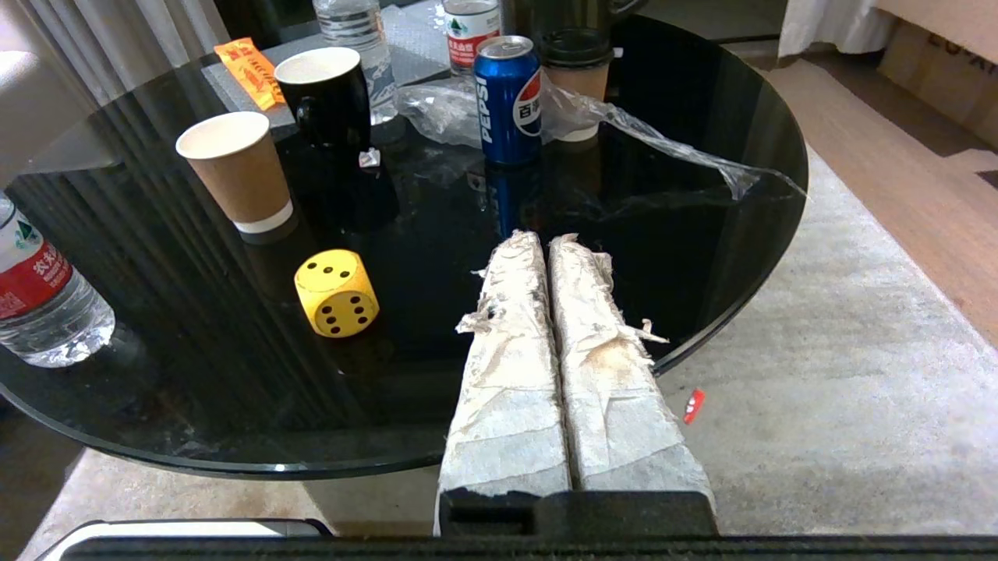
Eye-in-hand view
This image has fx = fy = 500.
**If a robot used the yellow dice at 334,289's position as its estimate of where the lid is, which way would that estimate be off in the image, right or left?**
Left.

**If this camera image were flipped horizontally once, which side of the yellow dice at 334,289 would the lid be on: left or right?**
Left.

**Printing this photo line by line beginning at the top, would the lid start printing earlier than the yellow dice at 334,289?**
Yes.

